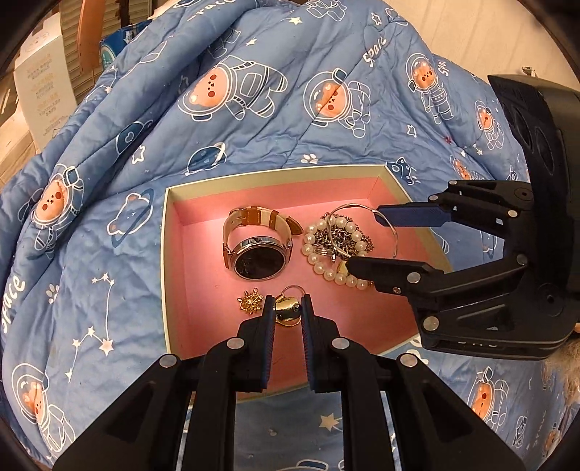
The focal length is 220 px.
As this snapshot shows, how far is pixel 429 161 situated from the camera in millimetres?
290

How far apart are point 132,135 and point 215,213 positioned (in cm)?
12.9

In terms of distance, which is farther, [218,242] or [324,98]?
[324,98]

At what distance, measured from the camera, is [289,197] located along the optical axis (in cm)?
19.9

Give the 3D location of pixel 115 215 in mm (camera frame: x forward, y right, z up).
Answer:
(170, -173, 28)

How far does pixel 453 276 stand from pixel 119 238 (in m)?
0.245

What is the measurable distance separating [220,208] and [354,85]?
0.750 feet

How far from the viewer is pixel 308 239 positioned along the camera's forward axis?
0.184 meters

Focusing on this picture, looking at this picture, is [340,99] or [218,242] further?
[340,99]

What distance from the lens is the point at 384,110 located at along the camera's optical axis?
0.869 feet

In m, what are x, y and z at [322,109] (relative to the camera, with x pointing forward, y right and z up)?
(0.235, 0.040, 0.164)

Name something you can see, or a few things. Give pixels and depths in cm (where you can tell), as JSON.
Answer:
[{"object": "gold ring", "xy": [286, 313]}, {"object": "thin silver bangle", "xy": [395, 235]}, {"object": "gold charm", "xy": [249, 301], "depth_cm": 15.7}, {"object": "pearl bracelet", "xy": [326, 268]}, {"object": "metal chain", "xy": [341, 236]}, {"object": "pink-lined box", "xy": [276, 174], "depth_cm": 17.1}]

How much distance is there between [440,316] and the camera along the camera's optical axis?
0.240ft

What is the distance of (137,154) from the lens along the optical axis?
0.181 meters

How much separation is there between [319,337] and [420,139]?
0.363 meters

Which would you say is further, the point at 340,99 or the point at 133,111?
the point at 340,99

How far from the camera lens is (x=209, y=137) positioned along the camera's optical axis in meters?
0.207

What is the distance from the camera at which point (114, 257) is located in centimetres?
14.9
